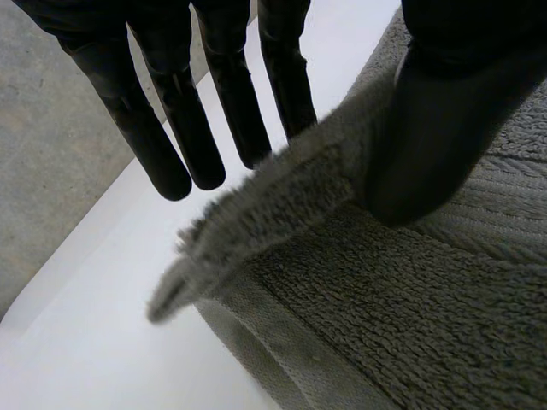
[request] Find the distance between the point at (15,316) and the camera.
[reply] 0.436 metres
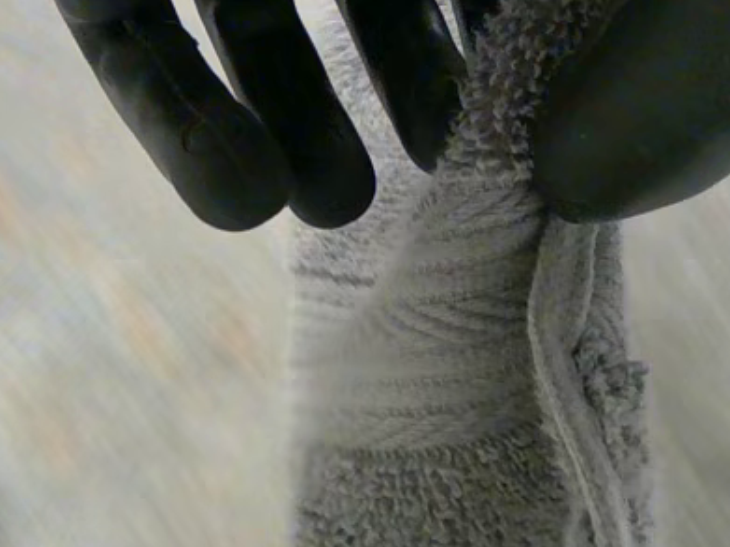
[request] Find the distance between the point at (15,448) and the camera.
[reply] 0.551 metres
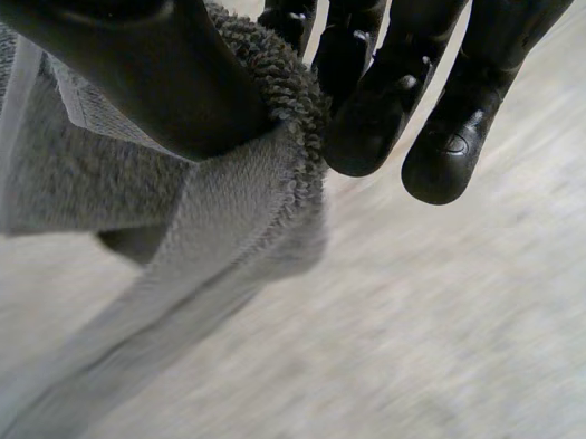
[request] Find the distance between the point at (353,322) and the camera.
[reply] 0.583 metres
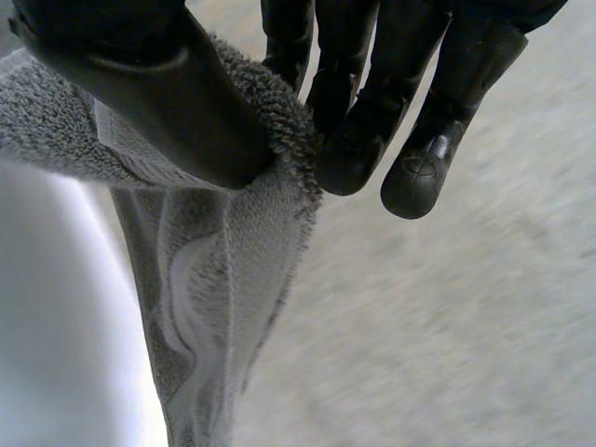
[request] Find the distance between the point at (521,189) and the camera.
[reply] 0.539 metres
